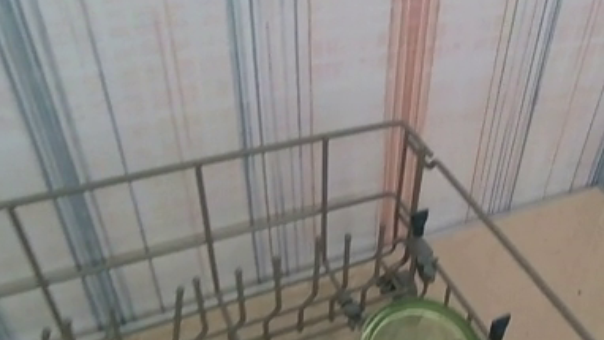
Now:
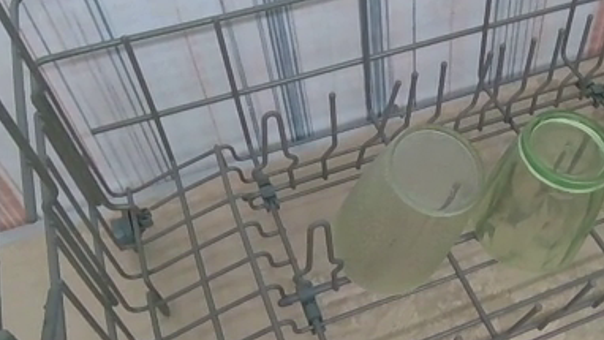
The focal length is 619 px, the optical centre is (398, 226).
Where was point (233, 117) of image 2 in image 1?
out of view
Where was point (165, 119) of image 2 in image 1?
out of view
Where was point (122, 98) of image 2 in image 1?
out of view
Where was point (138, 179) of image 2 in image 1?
out of view
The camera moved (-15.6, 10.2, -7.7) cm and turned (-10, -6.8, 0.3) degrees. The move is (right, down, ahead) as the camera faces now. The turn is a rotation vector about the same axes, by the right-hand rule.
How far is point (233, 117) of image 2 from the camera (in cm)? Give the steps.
Match in image 1: out of view, so can't triangulate
Estimated depth ≈ 55.4 cm
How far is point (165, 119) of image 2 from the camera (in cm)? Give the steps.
Match in image 1: out of view, so can't triangulate
Estimated depth ≈ 52.5 cm
